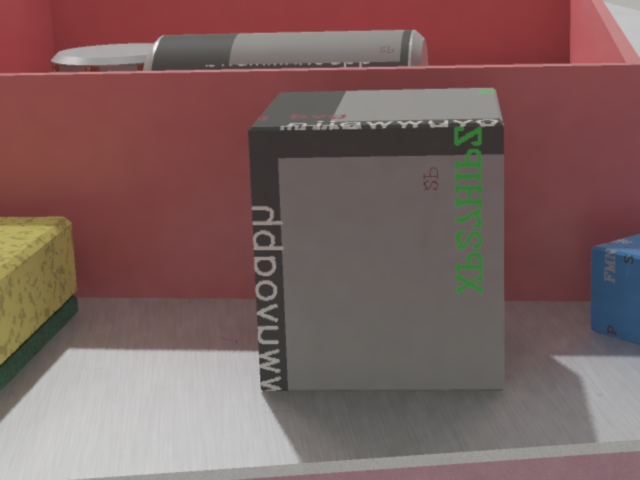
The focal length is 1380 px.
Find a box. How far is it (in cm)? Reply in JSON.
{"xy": [379, 240], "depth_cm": 35.6}
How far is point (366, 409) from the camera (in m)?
0.354
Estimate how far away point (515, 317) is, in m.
0.425
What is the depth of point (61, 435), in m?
0.344
